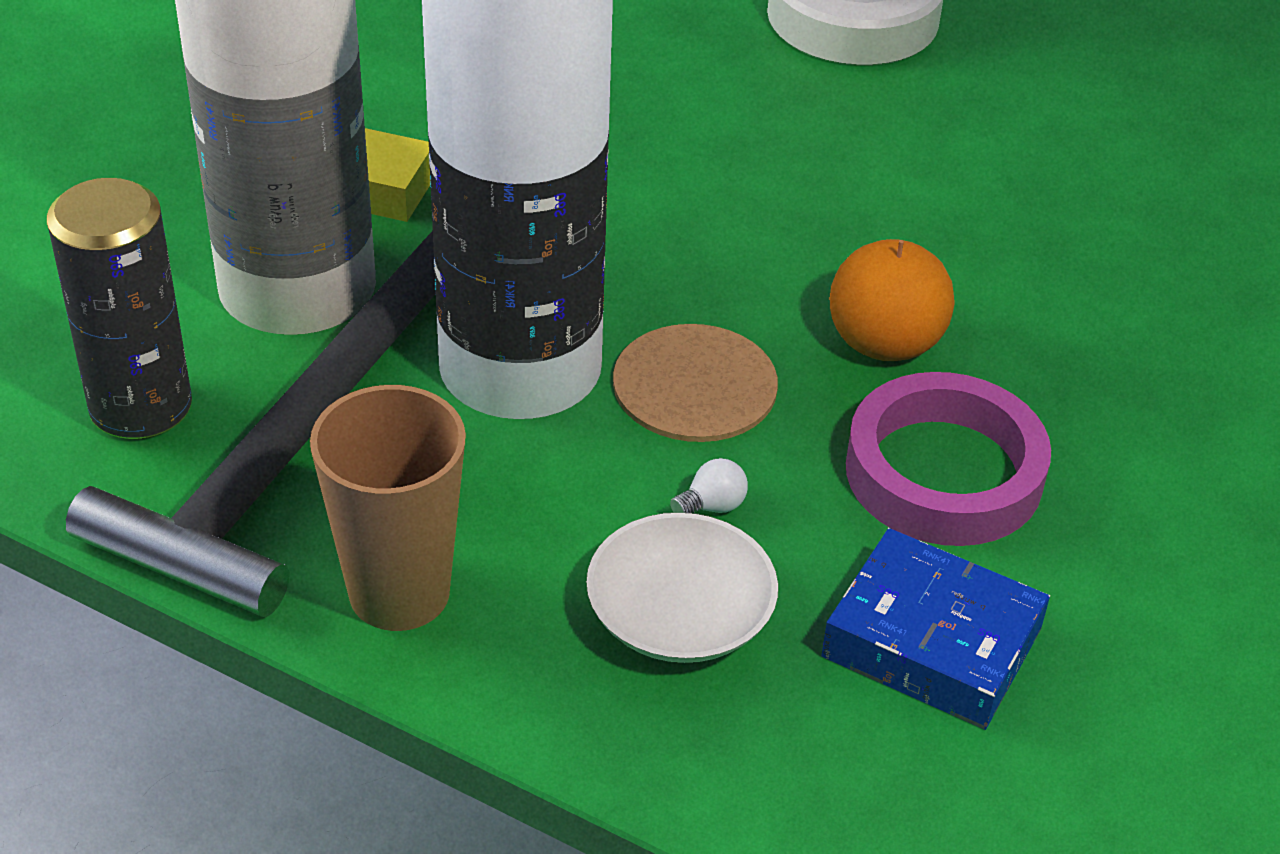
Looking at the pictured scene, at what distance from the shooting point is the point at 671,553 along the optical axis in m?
0.977

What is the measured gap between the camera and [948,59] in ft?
4.286

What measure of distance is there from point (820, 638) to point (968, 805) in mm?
111

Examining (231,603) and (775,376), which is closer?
(231,603)

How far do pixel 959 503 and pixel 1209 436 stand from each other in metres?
0.166

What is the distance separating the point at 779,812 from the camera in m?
0.880

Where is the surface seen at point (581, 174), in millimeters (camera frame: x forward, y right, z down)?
(956, -28, -121)

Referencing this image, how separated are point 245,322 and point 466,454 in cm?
15.9

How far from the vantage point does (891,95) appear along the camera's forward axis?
127.5 cm

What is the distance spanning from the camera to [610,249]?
1.155m

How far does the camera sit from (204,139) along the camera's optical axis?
102.0 centimetres

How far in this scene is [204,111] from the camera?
3.296ft

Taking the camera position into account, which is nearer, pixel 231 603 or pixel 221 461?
pixel 231 603

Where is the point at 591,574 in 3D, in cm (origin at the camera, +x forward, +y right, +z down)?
(94.6, -2.3, 7.0)

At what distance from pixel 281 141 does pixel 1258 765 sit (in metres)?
0.557

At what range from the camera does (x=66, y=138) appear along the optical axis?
47.70 inches

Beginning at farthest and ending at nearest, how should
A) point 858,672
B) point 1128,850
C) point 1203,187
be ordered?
point 1203,187 > point 858,672 > point 1128,850
